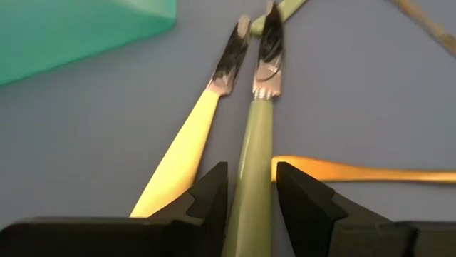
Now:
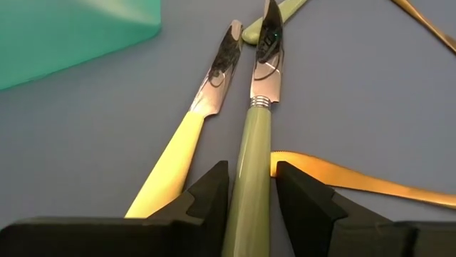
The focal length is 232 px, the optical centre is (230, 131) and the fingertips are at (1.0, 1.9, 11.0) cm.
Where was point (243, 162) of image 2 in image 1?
[245, 159]
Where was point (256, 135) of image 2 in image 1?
[258, 130]
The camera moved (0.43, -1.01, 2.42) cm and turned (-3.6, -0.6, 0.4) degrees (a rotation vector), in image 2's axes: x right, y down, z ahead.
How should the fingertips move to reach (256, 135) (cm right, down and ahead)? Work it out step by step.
Match in image 1: (258, 130)
Lens distortion: small
Without the rotation = (258, 130) rotated by (3.6, 0.6, -0.4) degrees = (260, 115)
Parallax in y = 115 - 135 = -20 px
Pixels from centre = 115 - 131 = -16 px
Depth = (focal length · move down - pixels from centre · move ahead) / parallax = (232 · (-1.01) - (-16) · 2.42) / (-20) = (-234.32 - (-38.72)) / (-20) = -195.6 / (-20) = 9.8 cm
Right of the camera = (x - centre x) · depth / focal length = (256 - 230) · 9.8 / 232 = 1.1 cm
Down from the camera = (y - centre y) · depth / focal length = (135 - 131) · 9.8 / 232 = 0.2 cm
From the fingertips = (right, down, depth) - fingertips = (1.1, 0.2, 9.8) - (1.0, 1.9, 11.0) = (0.1, -1.7, -1.2) cm
Between the fingers? no
